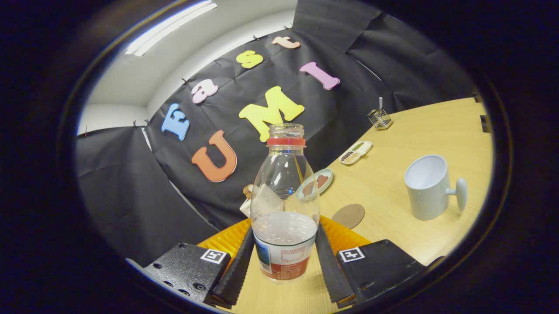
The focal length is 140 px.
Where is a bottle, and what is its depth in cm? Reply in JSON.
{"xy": [284, 199], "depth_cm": 9.6}
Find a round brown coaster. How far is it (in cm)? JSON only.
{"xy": [348, 216], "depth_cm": 30.3}
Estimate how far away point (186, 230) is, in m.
0.653
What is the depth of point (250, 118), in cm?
81.2
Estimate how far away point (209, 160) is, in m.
0.829
